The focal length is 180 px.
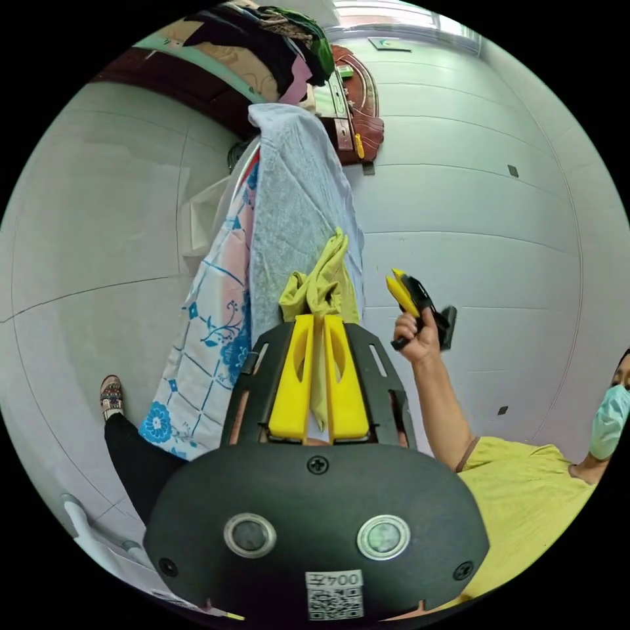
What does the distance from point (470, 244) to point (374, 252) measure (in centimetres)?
89.2

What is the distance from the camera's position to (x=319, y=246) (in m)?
0.432

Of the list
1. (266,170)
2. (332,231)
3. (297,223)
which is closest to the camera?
(266,170)

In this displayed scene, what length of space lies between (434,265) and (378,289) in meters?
0.542

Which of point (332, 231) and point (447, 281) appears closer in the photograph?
point (332, 231)

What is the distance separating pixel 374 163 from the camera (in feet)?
4.119

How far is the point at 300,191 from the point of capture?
1.053 feet

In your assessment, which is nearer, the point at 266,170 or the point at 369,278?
the point at 266,170

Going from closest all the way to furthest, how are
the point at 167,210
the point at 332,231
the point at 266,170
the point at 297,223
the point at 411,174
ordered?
1. the point at 266,170
2. the point at 297,223
3. the point at 332,231
4. the point at 167,210
5. the point at 411,174

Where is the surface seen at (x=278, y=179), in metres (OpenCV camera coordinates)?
(-0.062, -0.225, 0.240)

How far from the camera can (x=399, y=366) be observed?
162.7 centimetres

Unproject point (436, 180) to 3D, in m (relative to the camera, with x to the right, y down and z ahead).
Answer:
(1.018, -1.213, 1.118)

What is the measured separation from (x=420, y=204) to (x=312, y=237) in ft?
4.865

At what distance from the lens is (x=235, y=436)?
0.059m

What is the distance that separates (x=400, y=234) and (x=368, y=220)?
300 millimetres

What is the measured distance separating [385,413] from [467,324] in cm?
189.7

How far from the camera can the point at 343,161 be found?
1261 mm

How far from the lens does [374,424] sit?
0.207 ft

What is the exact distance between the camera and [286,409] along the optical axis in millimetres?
68

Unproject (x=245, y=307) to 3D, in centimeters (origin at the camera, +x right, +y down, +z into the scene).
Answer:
(-8.2, -1.6, 20.2)

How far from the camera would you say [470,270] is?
1264 millimetres

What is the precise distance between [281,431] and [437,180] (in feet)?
6.355

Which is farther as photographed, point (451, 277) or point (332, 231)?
point (451, 277)
